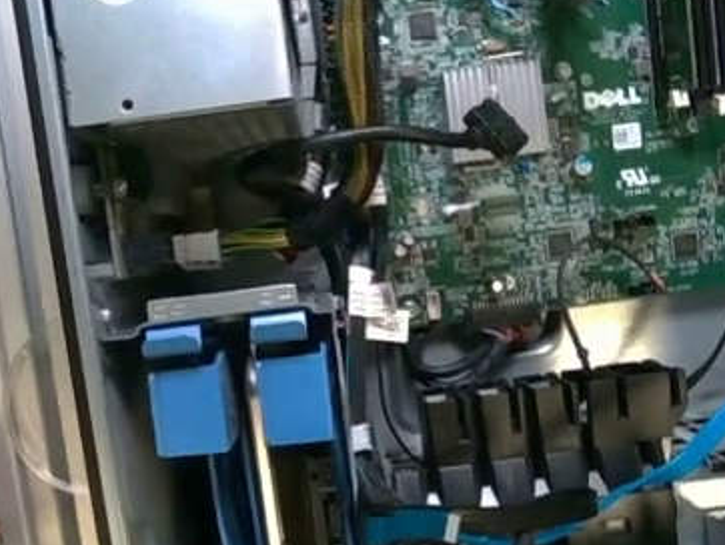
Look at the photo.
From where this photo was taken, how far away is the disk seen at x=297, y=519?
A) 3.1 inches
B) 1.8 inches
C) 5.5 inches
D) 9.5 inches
D
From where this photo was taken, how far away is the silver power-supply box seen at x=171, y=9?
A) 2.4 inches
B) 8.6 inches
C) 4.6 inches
B
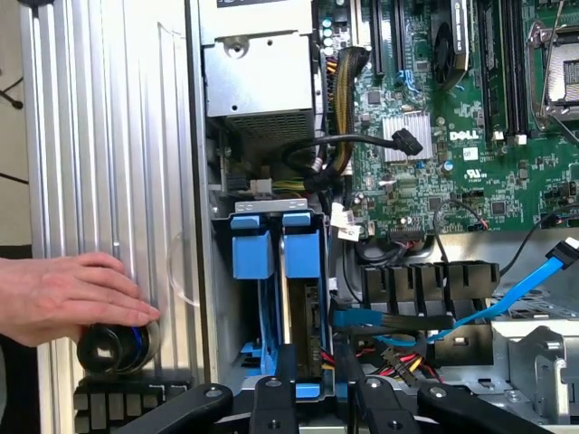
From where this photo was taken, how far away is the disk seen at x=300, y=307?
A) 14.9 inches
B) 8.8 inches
B
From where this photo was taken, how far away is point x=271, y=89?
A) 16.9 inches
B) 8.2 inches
B
